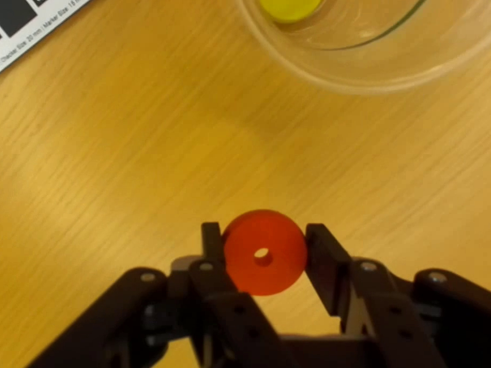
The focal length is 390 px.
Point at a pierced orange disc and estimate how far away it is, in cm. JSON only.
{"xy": [262, 236], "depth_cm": 15.9}
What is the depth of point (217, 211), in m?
0.25
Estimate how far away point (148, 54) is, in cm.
21.8
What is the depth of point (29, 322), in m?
0.28
